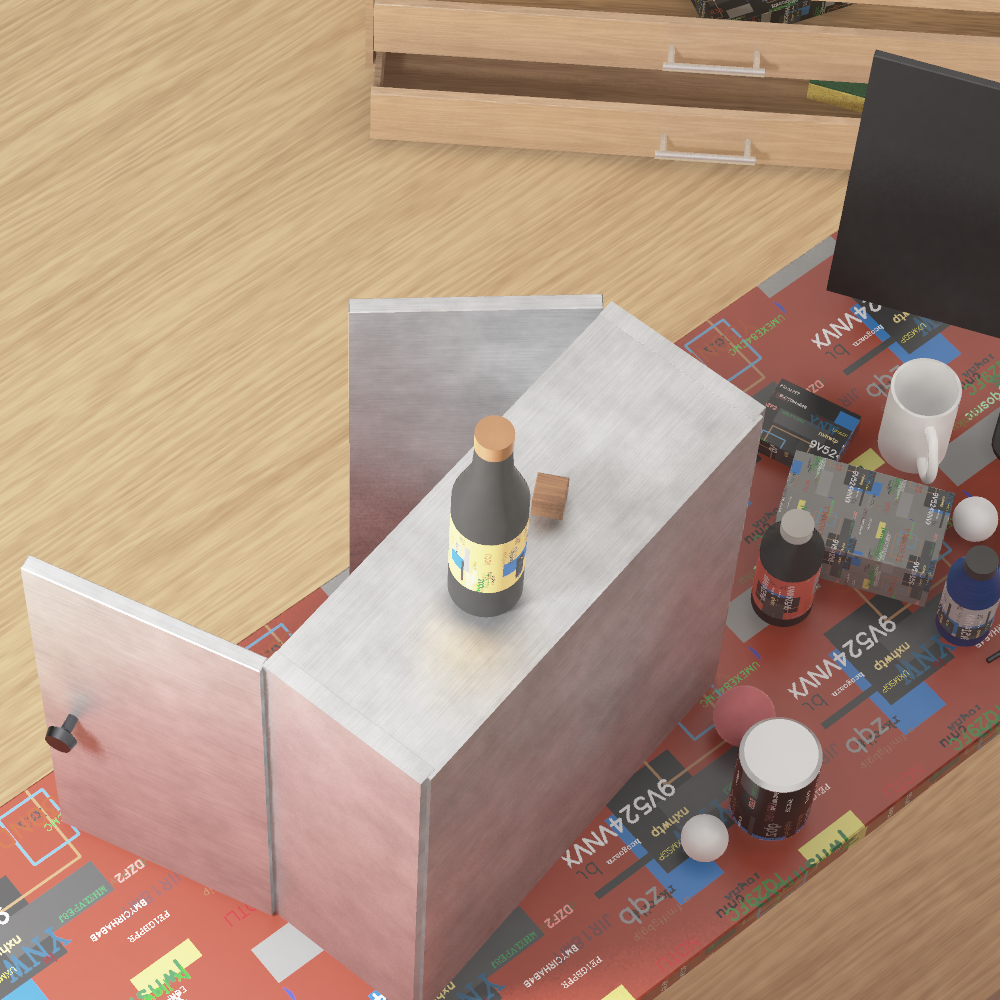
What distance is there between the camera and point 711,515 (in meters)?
3.020

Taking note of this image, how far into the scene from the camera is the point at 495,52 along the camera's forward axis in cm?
452.8

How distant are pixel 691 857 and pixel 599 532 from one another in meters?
0.477

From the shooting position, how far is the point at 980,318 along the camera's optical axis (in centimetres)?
345.9

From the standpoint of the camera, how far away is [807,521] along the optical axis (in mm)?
3304

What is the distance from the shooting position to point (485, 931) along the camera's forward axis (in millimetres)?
3222

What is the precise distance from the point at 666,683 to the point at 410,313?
1.455 feet

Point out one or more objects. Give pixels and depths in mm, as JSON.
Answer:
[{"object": "box", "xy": [805, 425], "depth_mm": 3495}, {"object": "bottle", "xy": [788, 570], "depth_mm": 3324}]

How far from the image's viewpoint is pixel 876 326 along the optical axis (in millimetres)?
3584

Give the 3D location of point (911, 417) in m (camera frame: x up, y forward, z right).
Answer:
(0.077, 3.419, 0.385)

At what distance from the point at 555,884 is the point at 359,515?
0.375 m

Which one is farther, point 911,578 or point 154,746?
point 911,578

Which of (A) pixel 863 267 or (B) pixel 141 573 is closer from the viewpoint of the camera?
(A) pixel 863 267

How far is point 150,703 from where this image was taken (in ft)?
9.783

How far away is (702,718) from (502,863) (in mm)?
317

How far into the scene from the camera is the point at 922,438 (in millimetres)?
3445

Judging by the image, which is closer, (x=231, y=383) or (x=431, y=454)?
(x=431, y=454)

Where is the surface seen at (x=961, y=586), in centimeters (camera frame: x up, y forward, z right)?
(-7.9, 333.4, 42.1)
